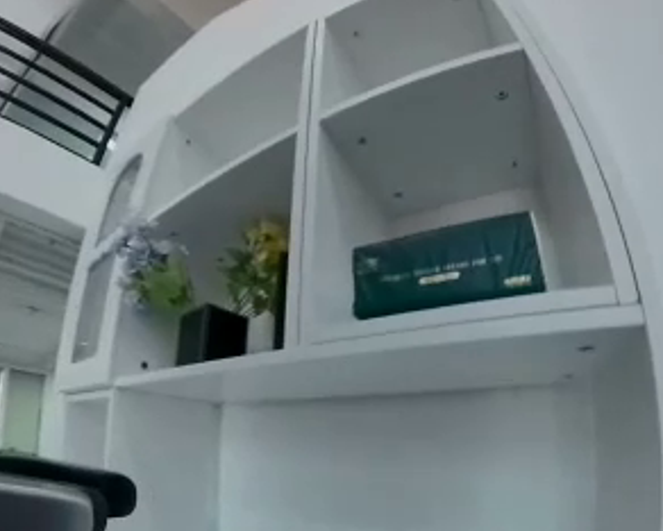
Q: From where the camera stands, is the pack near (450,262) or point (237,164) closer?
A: pack near (450,262)
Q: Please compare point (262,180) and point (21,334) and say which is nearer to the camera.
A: point (262,180)
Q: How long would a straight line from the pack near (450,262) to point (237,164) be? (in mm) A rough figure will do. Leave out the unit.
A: 384
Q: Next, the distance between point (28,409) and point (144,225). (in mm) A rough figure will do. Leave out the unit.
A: 6904
